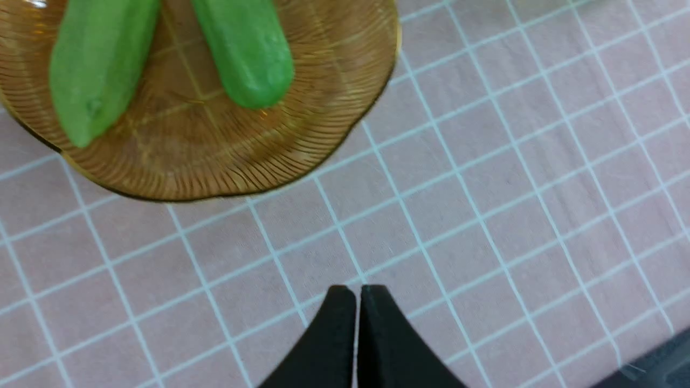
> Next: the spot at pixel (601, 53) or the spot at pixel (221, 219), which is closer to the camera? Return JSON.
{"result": "spot at pixel (221, 219)"}
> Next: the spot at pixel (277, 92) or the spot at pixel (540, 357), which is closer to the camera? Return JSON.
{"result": "spot at pixel (277, 92)"}
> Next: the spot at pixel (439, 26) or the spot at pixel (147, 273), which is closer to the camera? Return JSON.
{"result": "spot at pixel (147, 273)"}
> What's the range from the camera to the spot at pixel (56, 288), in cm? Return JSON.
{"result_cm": 30.0}
